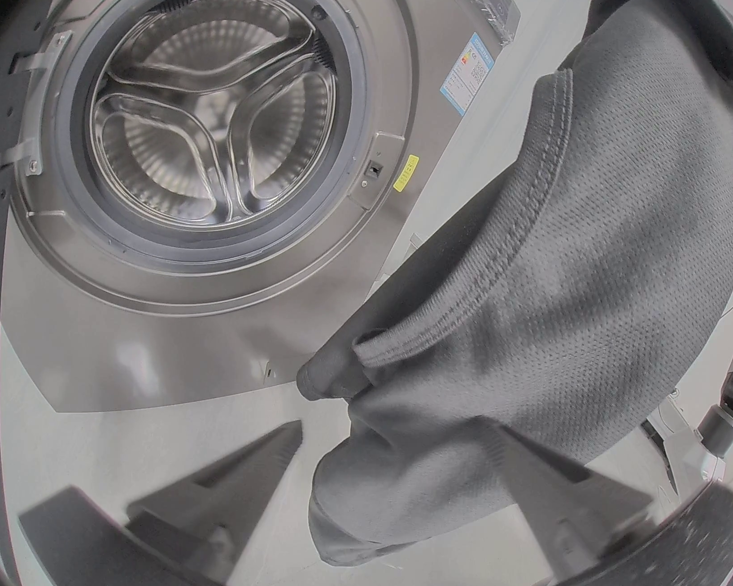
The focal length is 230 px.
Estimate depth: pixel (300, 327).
0.391 m
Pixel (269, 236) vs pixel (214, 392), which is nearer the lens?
Pixel (269, 236)
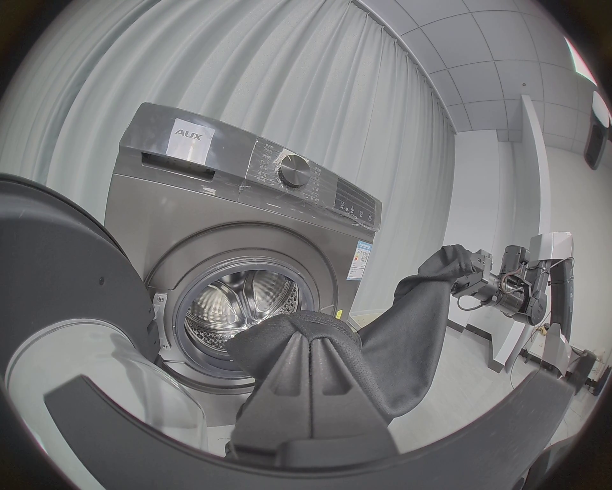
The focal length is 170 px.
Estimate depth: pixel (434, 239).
1.687 m
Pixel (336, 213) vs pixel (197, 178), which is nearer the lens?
Pixel (197, 178)
